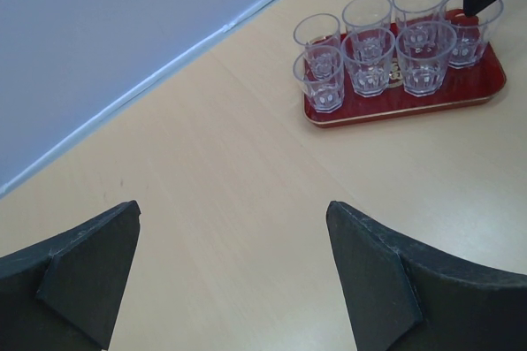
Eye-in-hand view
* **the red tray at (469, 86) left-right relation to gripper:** right
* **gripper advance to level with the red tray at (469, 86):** 265 millimetres
